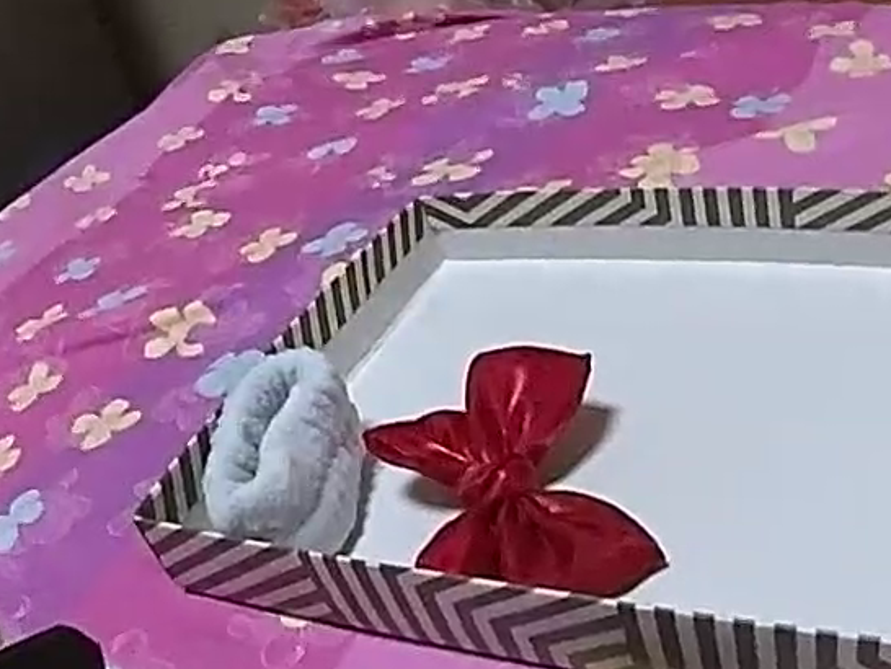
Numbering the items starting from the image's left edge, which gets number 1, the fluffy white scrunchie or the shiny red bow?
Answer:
the fluffy white scrunchie
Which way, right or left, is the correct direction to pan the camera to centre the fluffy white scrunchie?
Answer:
left
